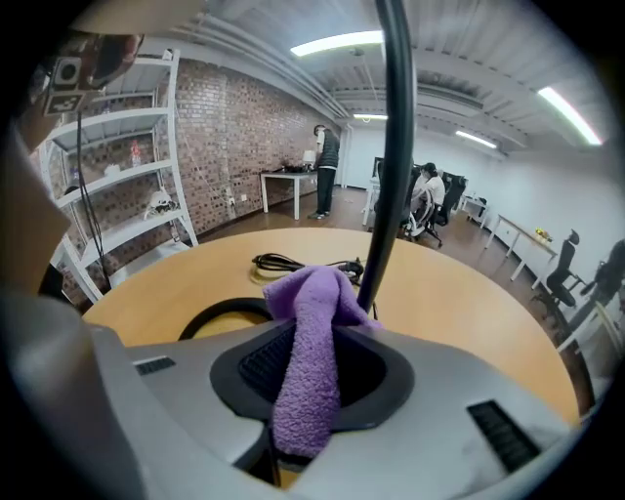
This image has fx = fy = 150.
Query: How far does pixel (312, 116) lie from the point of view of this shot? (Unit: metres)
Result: 2.961 metres
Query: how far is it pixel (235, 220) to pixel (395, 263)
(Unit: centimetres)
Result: 239.7 centimetres
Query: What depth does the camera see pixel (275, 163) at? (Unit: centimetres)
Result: 256.3 centimetres
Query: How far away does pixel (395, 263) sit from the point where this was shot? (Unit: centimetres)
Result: 29.1 centimetres
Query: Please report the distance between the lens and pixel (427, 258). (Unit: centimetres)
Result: 31.1 centimetres
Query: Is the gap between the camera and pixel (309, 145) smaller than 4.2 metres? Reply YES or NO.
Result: YES
